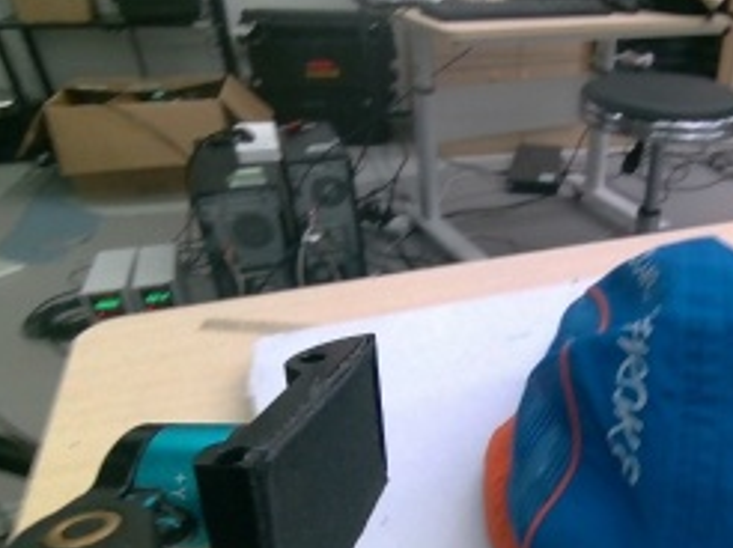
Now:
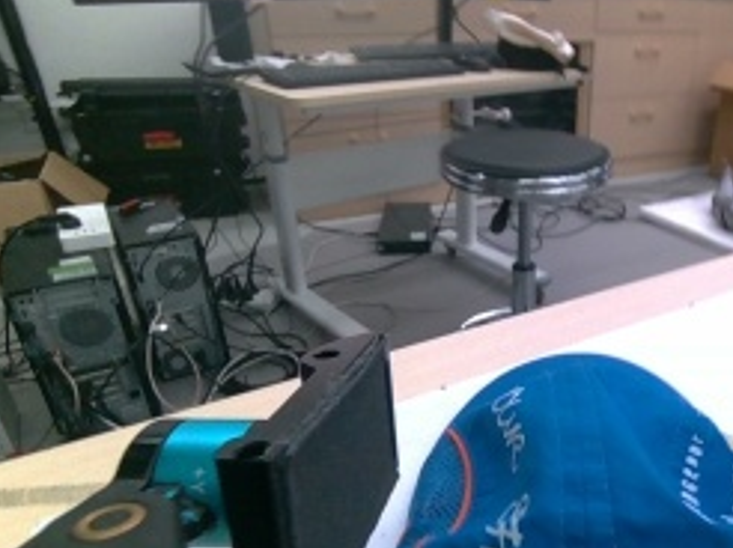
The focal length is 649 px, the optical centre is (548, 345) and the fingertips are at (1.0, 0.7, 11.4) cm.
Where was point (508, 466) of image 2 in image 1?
[639, 300]
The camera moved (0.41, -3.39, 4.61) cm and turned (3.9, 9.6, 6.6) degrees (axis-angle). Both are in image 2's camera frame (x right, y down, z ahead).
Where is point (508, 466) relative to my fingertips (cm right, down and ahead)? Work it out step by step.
In image 1: (639, 300)
Lens distortion: small
Corrected for the turn = (639, 300) rotated by (-3.9, -9.6, -6.6) degrees = (527, 341)
Shift in y = 341 - 466 = -125 px
Pixels from centre = 341 - 345 = -4 px
Depth = (focal length * move down - pixels from centre * move ahead) / shift = (649 * (-3.39) - (-4) * 4.61) / (-125) = (-2200.11 - (-18.44)) / (-125) = -2181.67 / (-125) = 17.5 cm
Right of the camera = (x - centre x) * depth / focal length = (508 - 548) * 17.5 / 649 = -1.1 cm
Down from the camera = (y - centre y) * depth / focal length = (466 - 345) * 17.5 / 649 = 3.3 cm
Offset = (right, down, depth) - fingertips = (-1.1, 3.3, 17.5) - (1.0, 0.7, 11.4) = (-2.1, 2.6, 6.1) cm
Between the fingers? no
